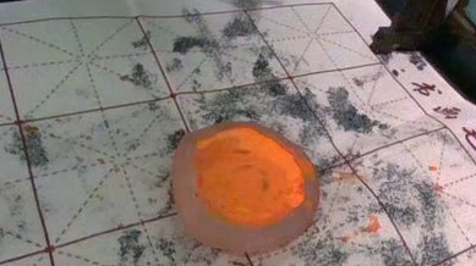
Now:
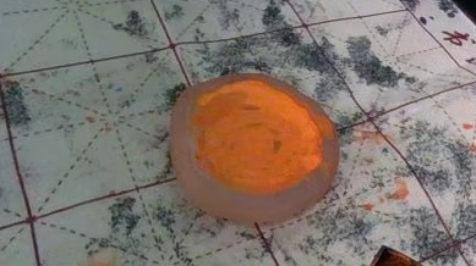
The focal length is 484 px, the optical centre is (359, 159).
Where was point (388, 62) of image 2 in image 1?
[364, 111]
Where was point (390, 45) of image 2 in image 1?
[366, 95]
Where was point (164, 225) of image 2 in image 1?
[166, 254]
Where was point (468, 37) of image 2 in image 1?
[434, 88]
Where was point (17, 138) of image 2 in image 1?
[37, 177]
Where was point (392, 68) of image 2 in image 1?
[367, 116]
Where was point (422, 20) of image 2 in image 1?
[394, 72]
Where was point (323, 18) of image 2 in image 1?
[306, 71]
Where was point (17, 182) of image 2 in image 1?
[38, 216]
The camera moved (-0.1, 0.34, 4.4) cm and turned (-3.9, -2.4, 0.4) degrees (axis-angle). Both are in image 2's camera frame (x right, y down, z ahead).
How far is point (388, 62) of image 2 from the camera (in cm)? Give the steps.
Same point in image 1: (364, 111)
Lens distortion: small
With the camera's turn undone = (364, 111) rotated by (3.9, 2.4, -0.4) degrees = (384, 77)
Disparity in y = 77 - 62 = 15 px
Pixels from centre = 77 - 159 = -82 px
Depth = (focal length × move down - pixels from centre × move ahead) / disparity = (484 × 0.34 - (-82) × 4.4) / 15 = (164.56 - (-360.8)) / 15 = 525.36 / 15 = 35.0 cm
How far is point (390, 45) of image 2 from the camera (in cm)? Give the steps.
Same point in image 1: (366, 95)
Lens distortion: small
With the camera's turn undone = (366, 95) rotated by (3.9, 2.4, -0.4) degrees = (386, 61)
Disparity in y = 61 - 45 = 16 px
Pixels from centre = 61 - 159 = -98 px
Depth = (focal length × move down - pixels from centre × move ahead) / disparity = (484 × 0.34 - (-98) × 4.4) / 16 = (164.56 - (-431.2)) / 16 = 595.76 / 16 = 37.2 cm
